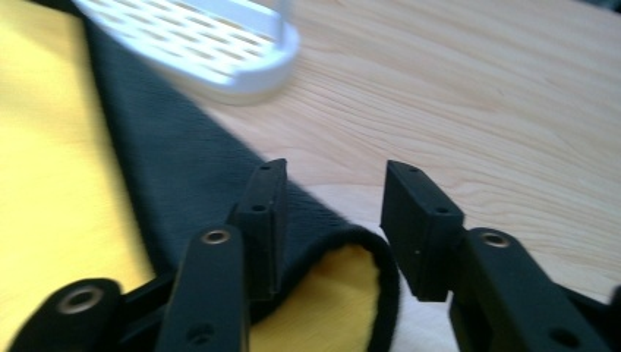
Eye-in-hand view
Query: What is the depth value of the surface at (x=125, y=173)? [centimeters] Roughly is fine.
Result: 15 centimeters
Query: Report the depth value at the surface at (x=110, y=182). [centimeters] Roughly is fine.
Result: 15 centimeters
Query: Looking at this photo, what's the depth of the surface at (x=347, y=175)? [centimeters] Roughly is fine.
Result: 17 centimeters
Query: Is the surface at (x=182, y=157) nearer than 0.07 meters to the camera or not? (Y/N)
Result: N
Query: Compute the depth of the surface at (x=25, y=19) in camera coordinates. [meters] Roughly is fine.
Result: 0.19 meters
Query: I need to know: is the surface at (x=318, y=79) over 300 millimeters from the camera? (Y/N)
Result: N
